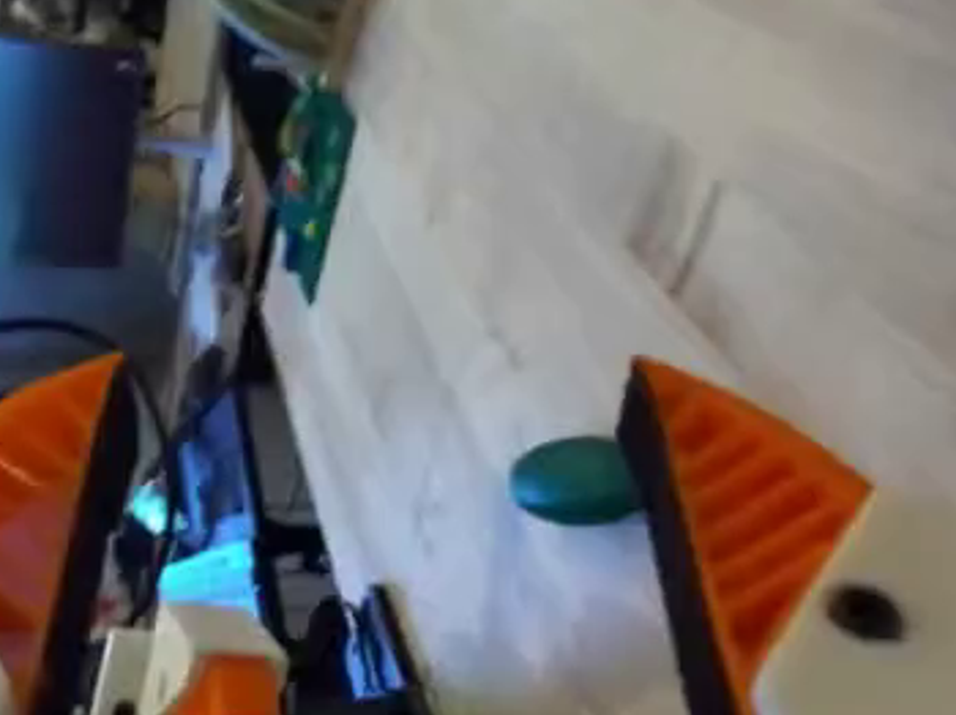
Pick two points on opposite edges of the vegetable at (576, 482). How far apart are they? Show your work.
Physical span ≈ 3.3 cm
Opposite edges: (576, 438), (576, 525)
Apparent span = 525 - 438 = 87 px
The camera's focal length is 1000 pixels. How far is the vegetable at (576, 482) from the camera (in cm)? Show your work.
Depth = focal length · physical span / apparent span = 1000 · 3.3 / 87 = 37.9 cm
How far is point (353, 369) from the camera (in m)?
0.775
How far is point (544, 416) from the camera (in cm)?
46.4
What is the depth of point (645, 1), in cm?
40.6
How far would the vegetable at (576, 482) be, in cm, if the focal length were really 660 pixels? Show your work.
Depth = focal length · physical span / apparent span = 660 · 3.3 / 87 = 25.0 cm
